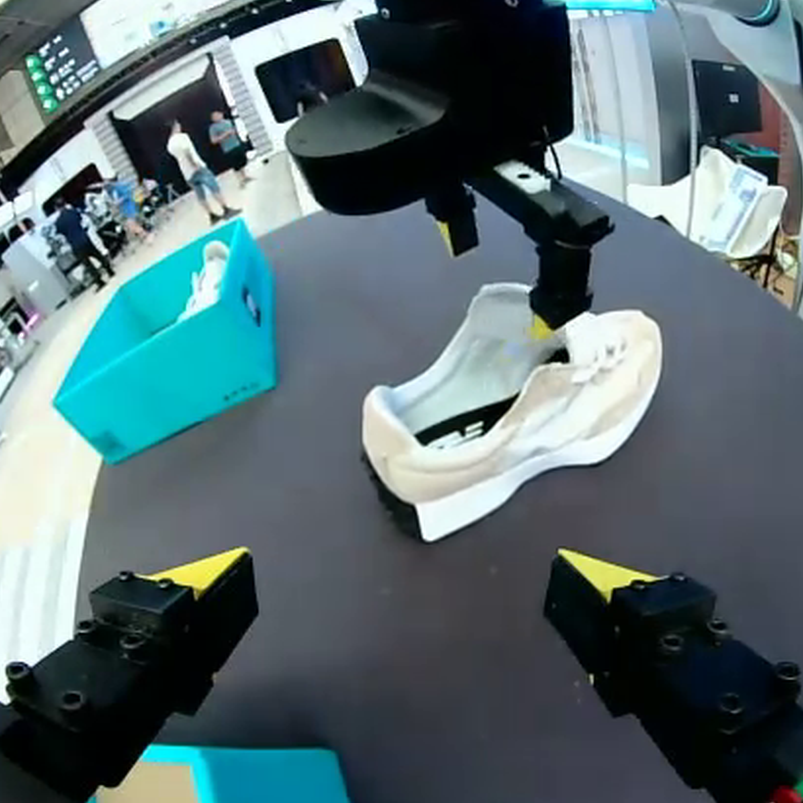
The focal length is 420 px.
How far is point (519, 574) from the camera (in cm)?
27.6
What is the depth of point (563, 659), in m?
0.224
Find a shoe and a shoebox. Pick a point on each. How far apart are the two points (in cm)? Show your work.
Shoe: at (480, 443), depth ≈ 26.4 cm
Shoebox: at (149, 375), depth ≈ 43.2 cm
Gap in the image plane ≈ 36.1 cm
Depth gap = 43.2 - 26.4 = 16.8 cm
Distance = sqrt(gap in the image plane^2 + depth gap^2) = sqrt(36.1^2 + 16.8^2) = 39.8 cm
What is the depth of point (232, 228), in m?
0.668
